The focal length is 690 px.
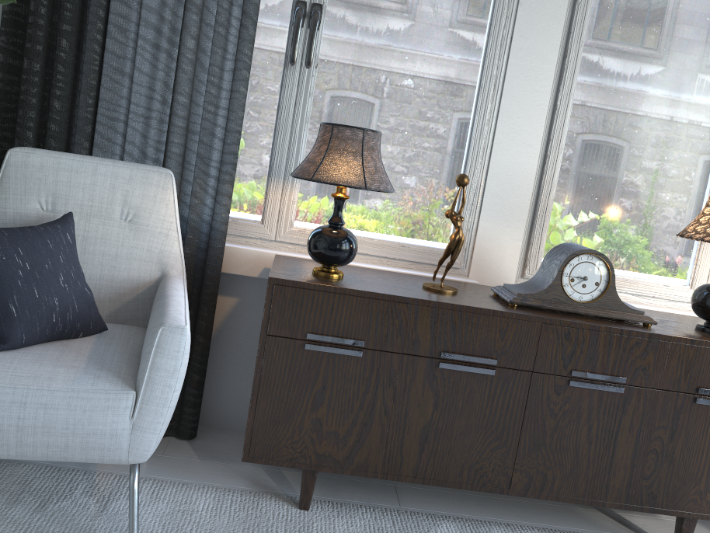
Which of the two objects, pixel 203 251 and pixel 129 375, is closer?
pixel 129 375

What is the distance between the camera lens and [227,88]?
78.0 inches

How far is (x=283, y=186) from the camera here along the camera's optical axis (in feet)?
7.01

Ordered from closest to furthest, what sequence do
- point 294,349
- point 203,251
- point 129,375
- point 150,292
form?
point 129,375 → point 294,349 → point 150,292 → point 203,251

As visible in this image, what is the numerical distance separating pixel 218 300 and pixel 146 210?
1.45 ft

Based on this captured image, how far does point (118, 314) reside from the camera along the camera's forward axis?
1.88 meters

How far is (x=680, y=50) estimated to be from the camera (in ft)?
7.16

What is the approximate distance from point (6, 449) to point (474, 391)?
1.08 metres

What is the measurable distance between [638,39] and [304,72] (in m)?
1.06

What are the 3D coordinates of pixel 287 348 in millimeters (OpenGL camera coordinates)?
(-168, -204, -1721)

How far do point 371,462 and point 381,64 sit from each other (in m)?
1.18

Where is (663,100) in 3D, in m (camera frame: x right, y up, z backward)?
(0.99, 0.53, -2.20)

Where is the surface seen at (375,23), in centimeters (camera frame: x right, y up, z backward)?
(6, 75, -210)

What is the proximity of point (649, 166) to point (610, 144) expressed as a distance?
15 centimetres

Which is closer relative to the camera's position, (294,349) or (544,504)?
(294,349)

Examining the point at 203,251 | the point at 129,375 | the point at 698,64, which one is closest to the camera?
the point at 129,375

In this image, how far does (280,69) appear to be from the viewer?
210 centimetres

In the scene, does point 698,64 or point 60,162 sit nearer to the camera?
point 60,162

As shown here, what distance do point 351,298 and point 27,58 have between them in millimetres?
1125

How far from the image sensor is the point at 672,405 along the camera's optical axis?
1819mm

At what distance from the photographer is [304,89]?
2.09 metres

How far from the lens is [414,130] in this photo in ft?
7.10

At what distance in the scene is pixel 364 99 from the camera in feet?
7.01
